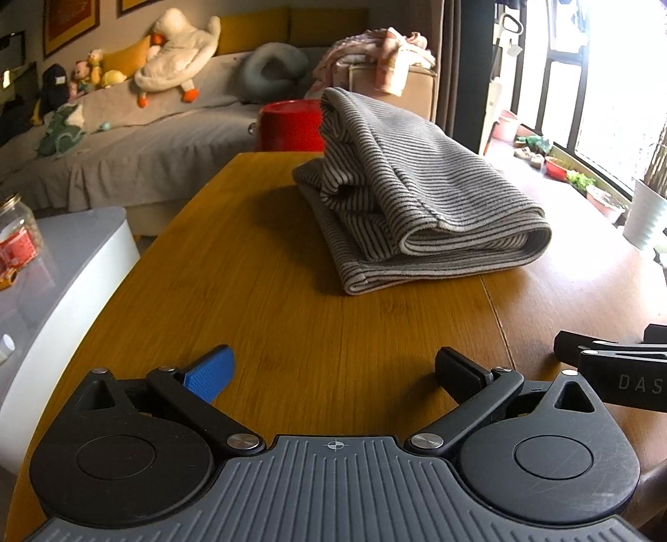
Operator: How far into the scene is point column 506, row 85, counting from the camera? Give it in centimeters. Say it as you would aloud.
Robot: two hundred ninety-four centimetres
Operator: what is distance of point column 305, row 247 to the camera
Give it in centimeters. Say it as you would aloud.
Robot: twenty-three centimetres
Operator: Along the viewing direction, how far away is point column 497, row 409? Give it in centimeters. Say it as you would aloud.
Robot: seven centimetres
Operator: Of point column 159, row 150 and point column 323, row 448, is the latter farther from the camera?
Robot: nope
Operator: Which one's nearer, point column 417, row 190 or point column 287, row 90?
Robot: point column 417, row 190
